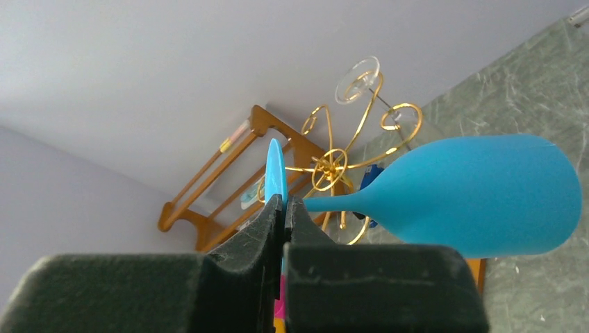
more distant of the spot at pixel x=17, y=252 / the spot at pixel x=544, y=16: The spot at pixel x=17, y=252
depth margin the spot at pixel x=3, y=177 over the spot at pixel x=496, y=302: 13 inches
farther of the spot at pixel x=543, y=51 and the spot at pixel x=148, y=103: The spot at pixel x=148, y=103
distance camera to the spot at pixel x=548, y=109: 20 inches
range the spot at pixel x=544, y=16 to the spot at pixel x=17, y=252: 50 inches
direct distance the spot at pixel x=496, y=302–the spot at pixel x=3, y=177: 44 inches
